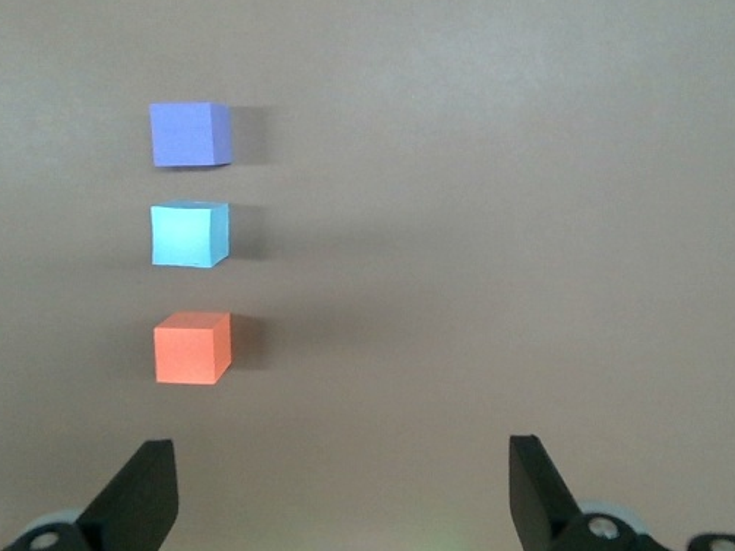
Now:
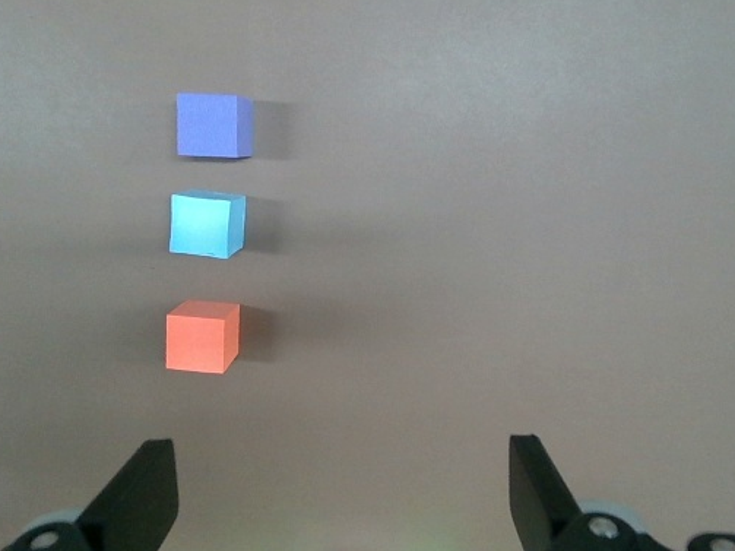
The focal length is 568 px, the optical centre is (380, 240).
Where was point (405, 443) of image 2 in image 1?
[405, 445]
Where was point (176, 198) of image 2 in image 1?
[155, 209]
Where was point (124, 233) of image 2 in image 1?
[109, 248]
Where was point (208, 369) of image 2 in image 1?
[200, 380]
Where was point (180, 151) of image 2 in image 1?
[156, 162]
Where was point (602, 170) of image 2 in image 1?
[588, 155]
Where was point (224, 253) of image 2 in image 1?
[208, 262]
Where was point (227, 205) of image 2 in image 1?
[207, 214]
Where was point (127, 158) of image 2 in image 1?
[107, 172]
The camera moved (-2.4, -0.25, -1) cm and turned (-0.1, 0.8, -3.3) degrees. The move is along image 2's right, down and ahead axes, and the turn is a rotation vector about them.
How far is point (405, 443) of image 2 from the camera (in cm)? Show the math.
Same point in image 1: (405, 445)
Lens distortion: small
Without the rotation = (405, 445) rotated by (0.1, -0.8, 3.3) degrees = (385, 445)
Shift in x = 385 - 405 = -20 px
Pixels from centre = 385 - 380 = 5 px
Depth = (focal length * move right - pixels from centre * move ahead) / shift = (568 * (-2.4) - 5 * (-1)) / (-20) = (-1363.2 - (-5)) / (-20) = -1358.2 / (-20) = 67.9 cm
